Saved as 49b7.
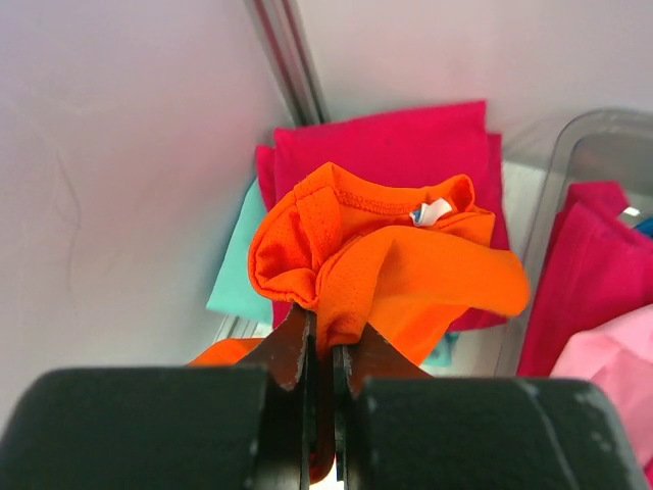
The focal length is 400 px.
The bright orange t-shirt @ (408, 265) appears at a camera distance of 15 centimeters.
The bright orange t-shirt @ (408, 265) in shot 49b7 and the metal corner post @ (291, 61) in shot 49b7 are 30 centimeters apart.
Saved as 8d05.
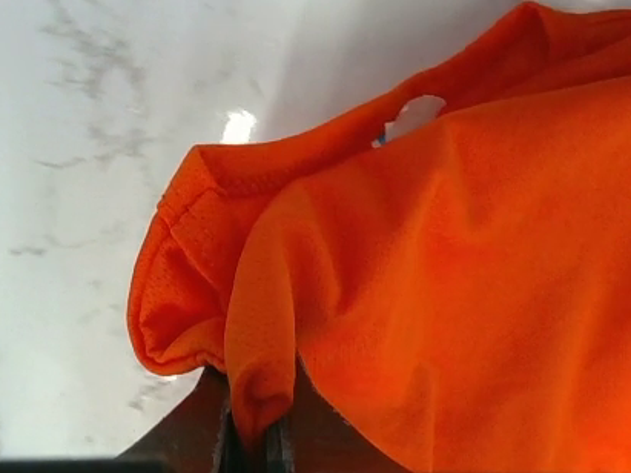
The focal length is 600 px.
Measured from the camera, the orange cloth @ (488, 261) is 20 centimeters away.
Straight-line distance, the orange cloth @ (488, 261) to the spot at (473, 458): 7 centimeters.
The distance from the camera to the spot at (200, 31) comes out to 23 centimeters.
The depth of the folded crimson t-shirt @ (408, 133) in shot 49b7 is 37 centimeters.
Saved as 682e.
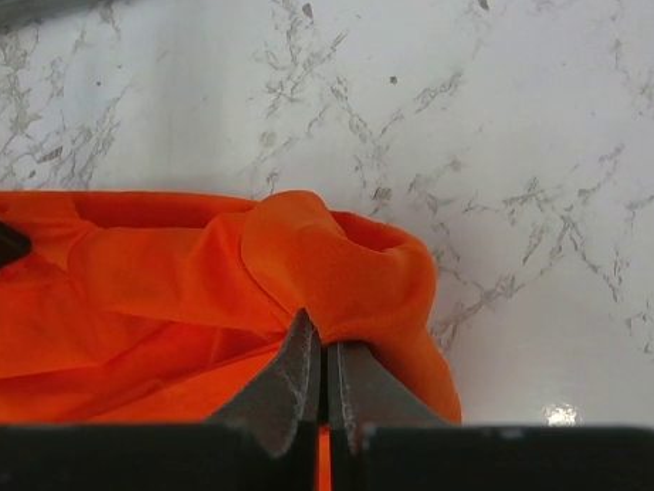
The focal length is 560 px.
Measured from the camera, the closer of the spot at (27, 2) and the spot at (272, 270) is the spot at (272, 270).
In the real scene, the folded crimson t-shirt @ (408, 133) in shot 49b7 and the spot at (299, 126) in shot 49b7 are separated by 14 centimeters, point to point.
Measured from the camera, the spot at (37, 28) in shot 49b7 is 19 centimeters away.
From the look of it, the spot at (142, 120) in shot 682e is 44 centimeters from the camera.
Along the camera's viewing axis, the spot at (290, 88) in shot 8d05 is 23 centimeters out.
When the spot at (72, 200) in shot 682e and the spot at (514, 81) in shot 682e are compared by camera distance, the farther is the spot at (72, 200) in shot 682e.
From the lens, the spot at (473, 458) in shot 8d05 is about 22 centimeters away.
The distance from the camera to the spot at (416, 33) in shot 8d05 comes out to 23 centimeters.
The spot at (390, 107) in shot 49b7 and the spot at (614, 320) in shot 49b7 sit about 27 centimeters from each other.
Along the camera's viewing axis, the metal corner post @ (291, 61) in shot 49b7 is 38 centimeters out.
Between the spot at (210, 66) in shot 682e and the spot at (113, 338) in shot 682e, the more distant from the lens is the spot at (210, 66) in shot 682e.
